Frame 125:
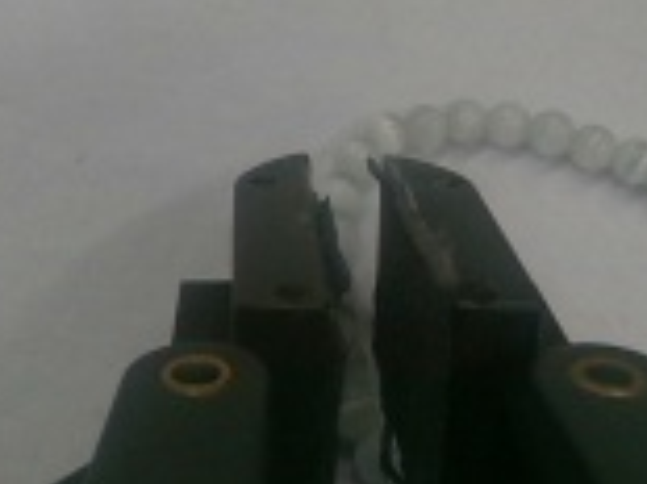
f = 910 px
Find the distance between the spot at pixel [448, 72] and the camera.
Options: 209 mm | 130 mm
130 mm
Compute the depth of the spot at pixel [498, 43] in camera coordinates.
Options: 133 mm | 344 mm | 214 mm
133 mm
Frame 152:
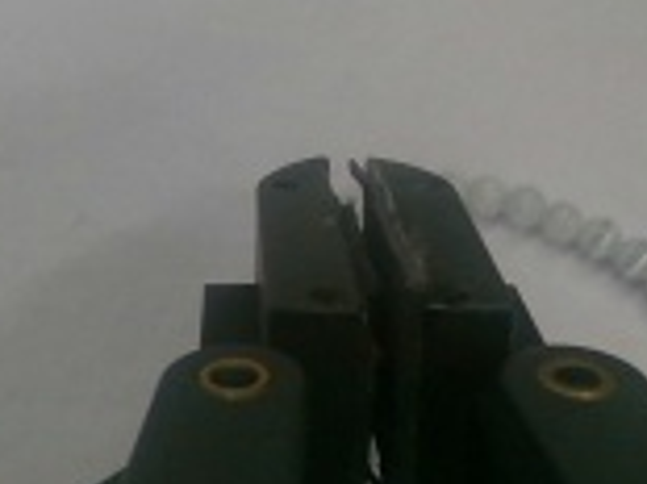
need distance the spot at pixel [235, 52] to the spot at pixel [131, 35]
17 mm
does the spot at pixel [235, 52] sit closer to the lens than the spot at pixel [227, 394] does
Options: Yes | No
No
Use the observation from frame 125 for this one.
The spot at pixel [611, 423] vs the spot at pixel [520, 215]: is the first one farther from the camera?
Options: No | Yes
No
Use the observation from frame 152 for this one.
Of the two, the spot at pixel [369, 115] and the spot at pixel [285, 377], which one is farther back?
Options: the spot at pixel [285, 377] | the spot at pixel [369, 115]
the spot at pixel [369, 115]
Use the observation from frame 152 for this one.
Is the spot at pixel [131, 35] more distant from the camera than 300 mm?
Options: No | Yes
No
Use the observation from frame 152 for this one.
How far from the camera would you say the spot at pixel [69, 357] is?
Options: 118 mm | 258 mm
118 mm
